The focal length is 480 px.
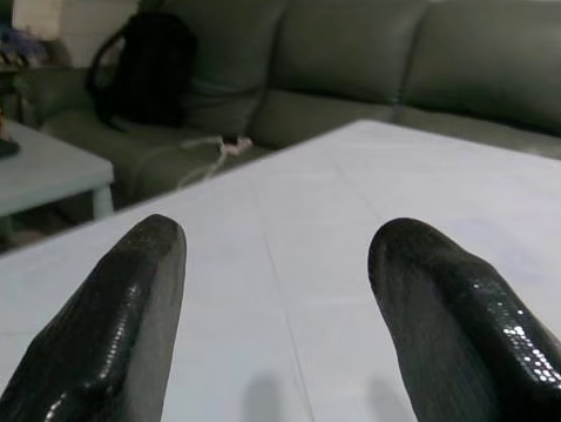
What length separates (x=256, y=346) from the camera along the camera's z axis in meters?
0.255

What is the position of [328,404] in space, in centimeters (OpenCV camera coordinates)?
(2.2, 9.1, 22.4)

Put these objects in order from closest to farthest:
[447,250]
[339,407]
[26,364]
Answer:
[26,364] < [447,250] < [339,407]

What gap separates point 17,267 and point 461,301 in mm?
293

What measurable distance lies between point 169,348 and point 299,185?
16.04 inches

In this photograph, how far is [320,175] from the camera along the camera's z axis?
1.713 feet

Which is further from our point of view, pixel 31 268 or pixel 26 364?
pixel 31 268

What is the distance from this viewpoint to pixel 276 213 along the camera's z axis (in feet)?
1.372

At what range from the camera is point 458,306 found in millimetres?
70

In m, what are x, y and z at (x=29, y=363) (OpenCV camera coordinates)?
(-0.032, 0.019, 0.058)

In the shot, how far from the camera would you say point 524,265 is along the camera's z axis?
380 mm

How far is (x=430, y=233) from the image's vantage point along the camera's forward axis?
0.308ft

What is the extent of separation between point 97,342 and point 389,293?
0.060 metres

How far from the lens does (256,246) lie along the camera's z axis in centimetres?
35.9

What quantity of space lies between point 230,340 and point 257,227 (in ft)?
0.474

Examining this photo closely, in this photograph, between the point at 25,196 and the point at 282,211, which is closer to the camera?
the point at 282,211

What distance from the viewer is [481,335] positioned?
0.065m

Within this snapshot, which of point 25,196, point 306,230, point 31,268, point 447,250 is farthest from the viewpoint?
point 25,196

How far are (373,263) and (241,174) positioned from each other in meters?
0.399

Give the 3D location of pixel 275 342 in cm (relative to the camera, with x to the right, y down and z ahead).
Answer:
(-0.3, 7.2, 26.0)

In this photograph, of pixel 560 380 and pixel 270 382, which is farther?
pixel 270 382

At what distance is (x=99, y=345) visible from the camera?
58 mm

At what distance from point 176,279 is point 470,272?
0.175ft
